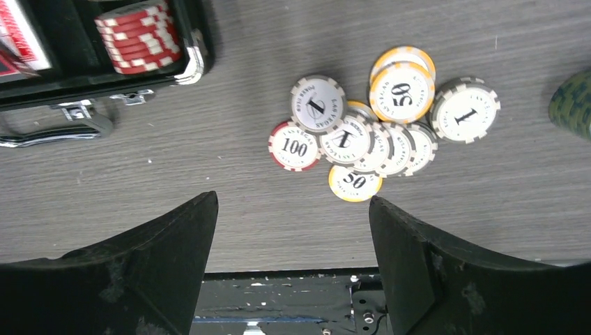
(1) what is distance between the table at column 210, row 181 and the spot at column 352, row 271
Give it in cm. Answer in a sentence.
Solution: The distance from the table at column 210, row 181 to the spot at column 352, row 271 is 15.3 cm.
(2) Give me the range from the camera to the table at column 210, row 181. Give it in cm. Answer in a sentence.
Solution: The table at column 210, row 181 sits 24.8 cm from the camera.
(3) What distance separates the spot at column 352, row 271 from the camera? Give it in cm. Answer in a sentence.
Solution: From the look of it, the spot at column 352, row 271 is 28.0 cm from the camera.
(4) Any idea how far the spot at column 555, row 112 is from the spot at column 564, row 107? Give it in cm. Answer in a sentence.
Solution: From the spot at column 555, row 112 to the spot at column 564, row 107 it is 0.9 cm.
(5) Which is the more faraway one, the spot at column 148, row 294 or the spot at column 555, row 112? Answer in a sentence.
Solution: Measured from the camera, the farther of the spot at column 148, row 294 and the spot at column 555, row 112 is the spot at column 555, row 112.
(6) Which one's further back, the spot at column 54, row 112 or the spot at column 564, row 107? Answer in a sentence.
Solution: Checking the spot at column 54, row 112 against the spot at column 564, row 107, the farther from the camera turns out to be the spot at column 54, row 112.
